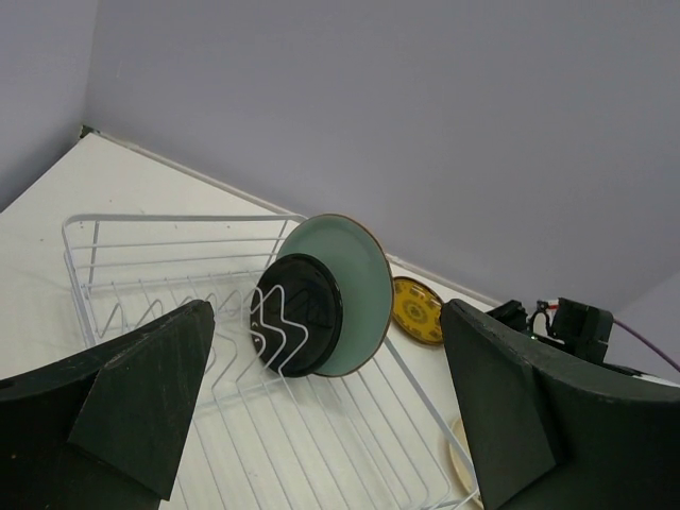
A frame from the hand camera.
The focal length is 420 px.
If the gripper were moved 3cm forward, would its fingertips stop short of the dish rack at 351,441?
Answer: Yes
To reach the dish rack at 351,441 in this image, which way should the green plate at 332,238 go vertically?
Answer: Down
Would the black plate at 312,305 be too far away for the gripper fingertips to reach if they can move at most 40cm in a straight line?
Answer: No
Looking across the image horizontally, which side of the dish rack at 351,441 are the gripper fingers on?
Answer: Left
